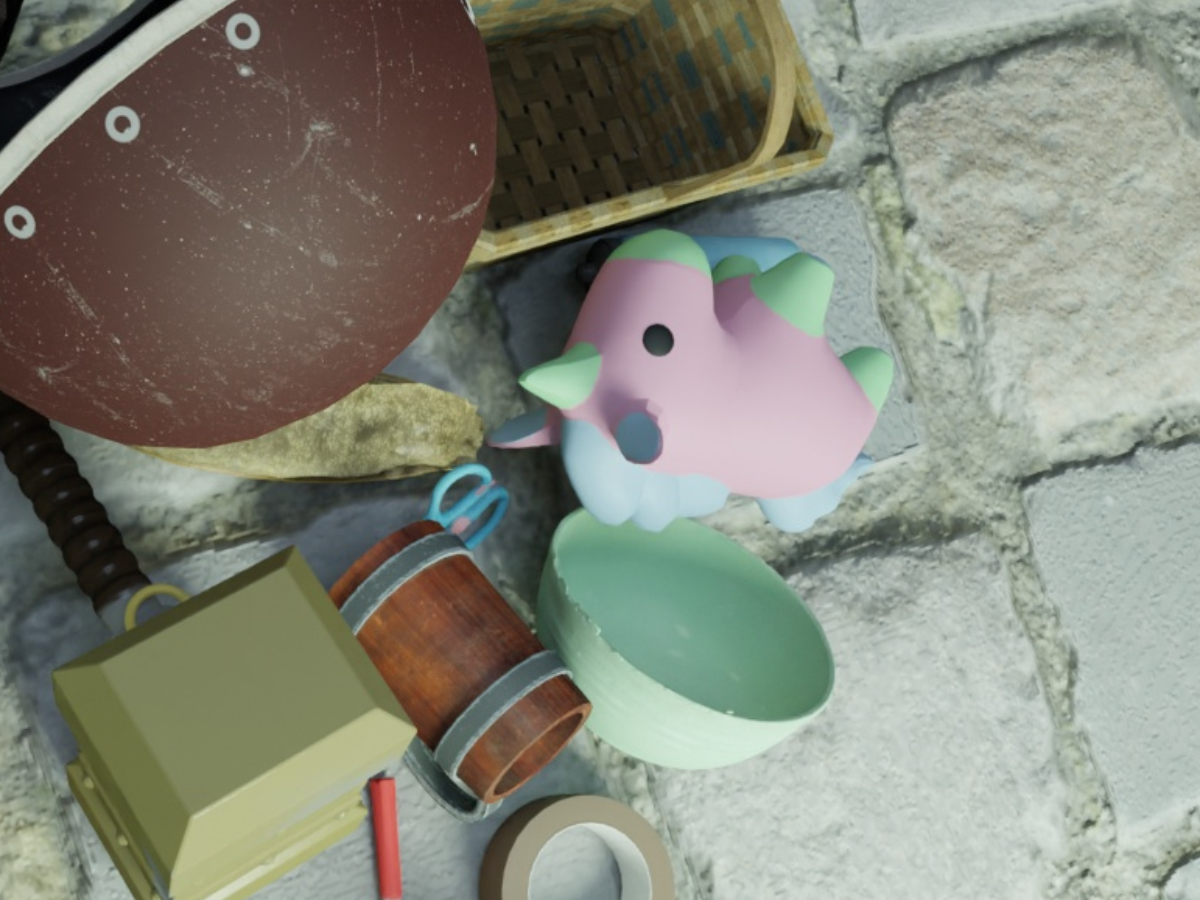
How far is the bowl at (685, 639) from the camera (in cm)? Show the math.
Opposite edges: (538, 635), (826, 637)
Actual size across the line of sight ≈ 14.1 cm
Size in pixels = sqrt((826 - 538)^2 + (637 - 635)^2) = 288 px
Focal length ≈ 1430 px
Depth = focal length * actual size / size in pixels = 1430 * 14.1 / 288 = 70.0 cm
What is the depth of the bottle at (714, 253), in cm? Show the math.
Opposite edges: (574, 269), (794, 242)
Actual size across the line of sight ≈ 12.0 cm
Size in pixels = sqrt((794 - 574)^2 + (269 - 242)^2) = 222 px
Depth = focal length * actual size / size in pixels = 1430 * 12.0 / 222 = 77.3 cm
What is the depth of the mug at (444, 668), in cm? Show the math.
Opposite edges: (362, 554), (538, 772)
Actual size across the line of sight ≈ 13.0 cm
Size in pixels = sqrt((538 - 362)^2 + (772 - 554)^2) = 280 px
Depth = focal length * actual size / size in pixels = 1430 * 13.0 / 280 = 66.4 cm
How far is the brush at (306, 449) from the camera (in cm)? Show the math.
Opposite edges: (136, 449), (474, 406)
Actual size across the line of sight ≈ 16.3 cm
Size in pixels = sqrt((474 - 136)^2 + (449 - 406)^2) = 341 px
Depth = focal length * actual size / size in pixels = 1430 * 16.3 / 341 = 68.4 cm
